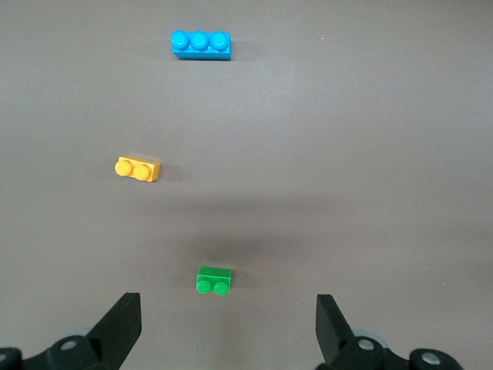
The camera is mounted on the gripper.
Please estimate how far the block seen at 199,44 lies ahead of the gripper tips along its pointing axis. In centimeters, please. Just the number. 33
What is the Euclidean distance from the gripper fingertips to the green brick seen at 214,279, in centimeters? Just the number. 41
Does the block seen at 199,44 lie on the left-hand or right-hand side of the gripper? left
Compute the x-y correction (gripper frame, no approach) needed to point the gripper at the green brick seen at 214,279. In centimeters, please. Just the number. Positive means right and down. (-5, 14)
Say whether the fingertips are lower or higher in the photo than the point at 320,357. higher
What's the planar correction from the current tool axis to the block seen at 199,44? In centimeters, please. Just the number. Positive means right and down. (-7, -26)
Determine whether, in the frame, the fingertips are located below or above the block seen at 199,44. below
